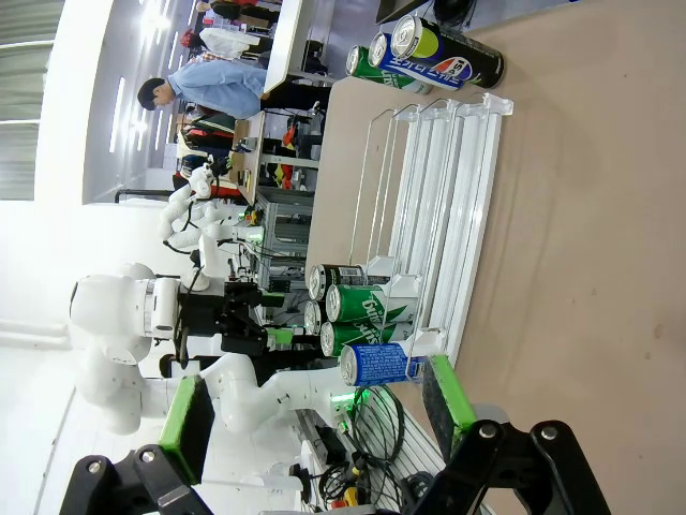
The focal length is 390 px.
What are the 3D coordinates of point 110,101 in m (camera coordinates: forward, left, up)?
(3.731, 2.737, 1.920)

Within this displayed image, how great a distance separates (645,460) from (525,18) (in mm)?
492

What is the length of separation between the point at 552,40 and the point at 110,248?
418.1 cm

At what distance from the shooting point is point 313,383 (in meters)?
1.047

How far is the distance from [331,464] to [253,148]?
1921 mm

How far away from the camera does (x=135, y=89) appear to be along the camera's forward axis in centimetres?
445.7

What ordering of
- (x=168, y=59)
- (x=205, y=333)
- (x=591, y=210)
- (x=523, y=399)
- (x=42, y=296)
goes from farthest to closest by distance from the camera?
(x=168, y=59) > (x=42, y=296) > (x=205, y=333) > (x=523, y=399) > (x=591, y=210)

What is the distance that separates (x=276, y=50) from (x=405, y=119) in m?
1.704

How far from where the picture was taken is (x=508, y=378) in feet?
1.339

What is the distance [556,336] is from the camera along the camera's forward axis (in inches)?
13.78

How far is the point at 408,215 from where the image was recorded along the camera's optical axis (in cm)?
61.6

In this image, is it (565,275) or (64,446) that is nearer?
(565,275)

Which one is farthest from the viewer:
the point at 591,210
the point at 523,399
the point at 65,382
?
the point at 65,382

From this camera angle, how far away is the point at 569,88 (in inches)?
13.01

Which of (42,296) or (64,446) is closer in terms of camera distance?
(64,446)

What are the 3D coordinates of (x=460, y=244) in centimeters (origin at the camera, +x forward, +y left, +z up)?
(49.7, -15.1, 2.8)

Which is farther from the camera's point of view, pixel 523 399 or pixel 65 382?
pixel 65 382

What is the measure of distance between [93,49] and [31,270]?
2441 mm

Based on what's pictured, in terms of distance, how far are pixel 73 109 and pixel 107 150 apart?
85.9 cm

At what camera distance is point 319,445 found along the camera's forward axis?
3.997 ft

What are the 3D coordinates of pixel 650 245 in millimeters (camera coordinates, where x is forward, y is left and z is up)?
(257, -257, 17)

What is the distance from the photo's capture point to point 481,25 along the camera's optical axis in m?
1.588

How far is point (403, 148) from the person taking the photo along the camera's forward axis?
65.5 cm
